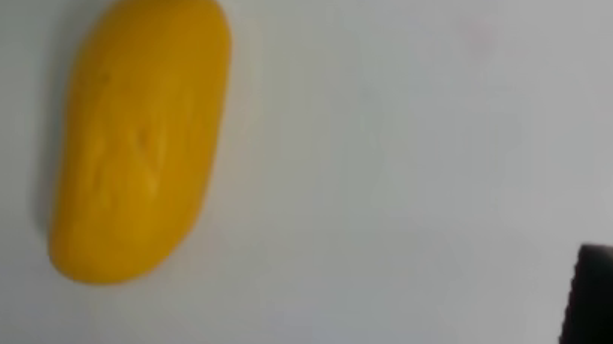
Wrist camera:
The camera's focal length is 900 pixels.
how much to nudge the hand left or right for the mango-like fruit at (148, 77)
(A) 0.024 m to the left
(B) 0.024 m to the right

(A)

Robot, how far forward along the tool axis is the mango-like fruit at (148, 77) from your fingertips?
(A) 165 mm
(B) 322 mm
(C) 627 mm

(A)

